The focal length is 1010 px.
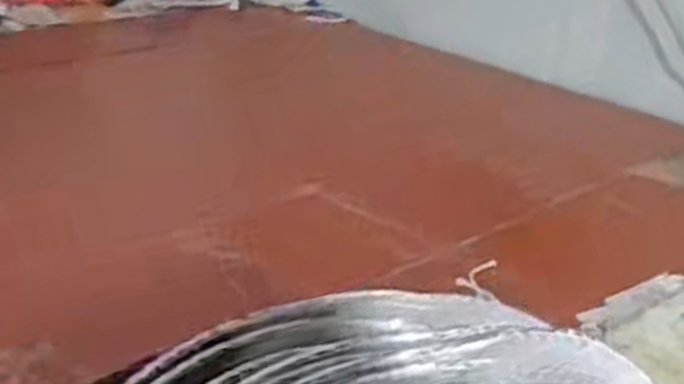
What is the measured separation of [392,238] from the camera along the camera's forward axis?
2.500ft

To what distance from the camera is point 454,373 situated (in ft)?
1.29

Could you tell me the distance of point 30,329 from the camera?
2.180ft

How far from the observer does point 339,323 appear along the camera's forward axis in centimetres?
43.0

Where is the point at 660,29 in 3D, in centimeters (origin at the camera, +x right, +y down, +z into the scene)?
(33.0, -16.9, 100.7)

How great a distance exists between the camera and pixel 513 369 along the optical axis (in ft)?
1.32

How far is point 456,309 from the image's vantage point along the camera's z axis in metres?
0.45

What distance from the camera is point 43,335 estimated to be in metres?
0.66

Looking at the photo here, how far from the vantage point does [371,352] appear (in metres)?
0.40

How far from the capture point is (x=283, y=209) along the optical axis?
2.600 feet
